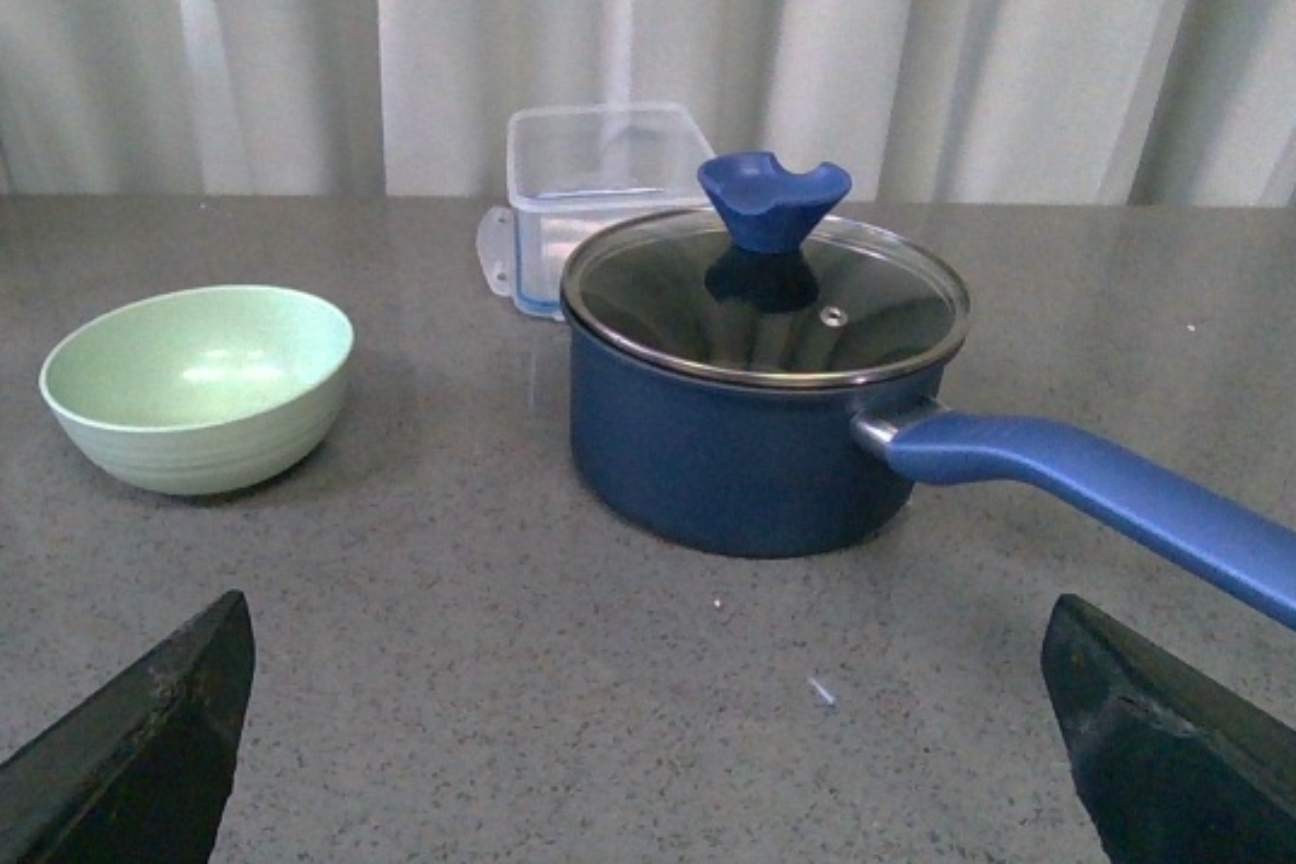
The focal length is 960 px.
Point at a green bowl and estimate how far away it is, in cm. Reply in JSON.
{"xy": [203, 389], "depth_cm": 48.7}
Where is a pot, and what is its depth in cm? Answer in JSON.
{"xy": [746, 428], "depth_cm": 35.6}
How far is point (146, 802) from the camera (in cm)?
7.8
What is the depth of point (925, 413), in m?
0.347
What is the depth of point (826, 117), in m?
0.722
